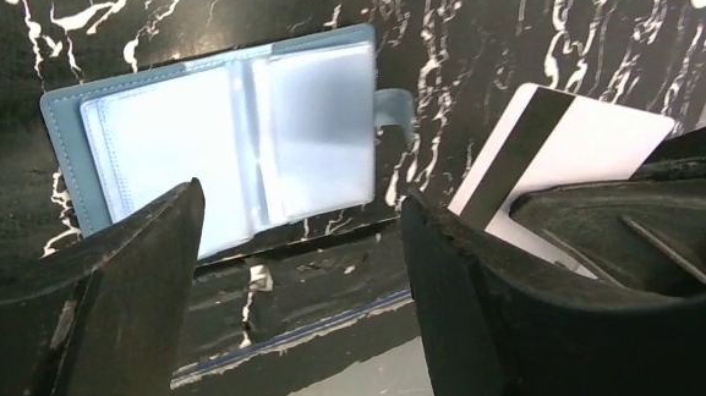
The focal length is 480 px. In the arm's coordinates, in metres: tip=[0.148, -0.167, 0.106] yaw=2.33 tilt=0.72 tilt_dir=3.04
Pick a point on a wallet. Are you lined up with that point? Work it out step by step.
Wallet: pixel (272, 124)
Going straight down, the gripper lands at: (194, 109)
Error right in the picture ≈ 0.038 m
Error up in the picture ≈ -0.015 m
Picture right, in the arm's axes = (cos(yaw), sin(yaw)) = (cos(2.33), sin(2.33)) = (-0.688, 0.725)
Picture up, in the arm's axes = (-sin(yaw), cos(yaw)) = (-0.725, -0.688)
Move = error right * picture right + error up * picture up = 0.038 * (-0.688, 0.725) + (-0.015) * (-0.725, -0.688) = (-0.015, 0.038) m
Target = tip + move = (0.148, -0.167) + (-0.015, 0.038) = (0.133, -0.129) m
Length of the move = sqrt((-0.015)^2 + 0.038^2) = 0.041 m
Lined up (within 0.02 m)? 0.041 >= 0.02, so no
